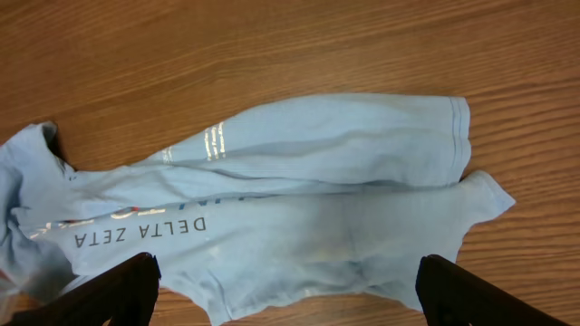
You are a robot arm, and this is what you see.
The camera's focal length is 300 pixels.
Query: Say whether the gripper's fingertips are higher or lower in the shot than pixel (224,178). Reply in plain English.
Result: The gripper's fingertips are lower in the shot.
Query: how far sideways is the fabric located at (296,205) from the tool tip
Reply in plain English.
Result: The off-center distance of the fabric from the gripper centerline is 0.9 cm right.
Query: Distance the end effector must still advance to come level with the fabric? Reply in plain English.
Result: Projected onto the approach axis, the distance from the fingertips to the fabric comes to 20.0 cm.
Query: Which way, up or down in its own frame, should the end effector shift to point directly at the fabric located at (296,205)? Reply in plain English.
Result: For pointing at the fabric located at (296,205), the required vertical shift in gripper coordinates is down.
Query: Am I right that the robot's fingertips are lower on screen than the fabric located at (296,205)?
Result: Yes.
